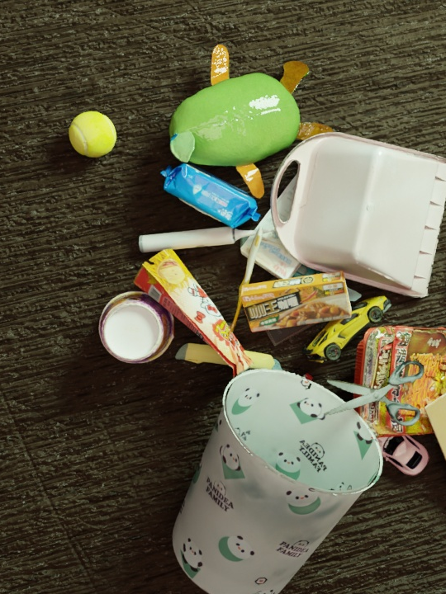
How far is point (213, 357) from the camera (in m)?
1.147
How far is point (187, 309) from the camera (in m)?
1.052
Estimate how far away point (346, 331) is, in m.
1.133
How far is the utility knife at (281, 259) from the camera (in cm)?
114.7
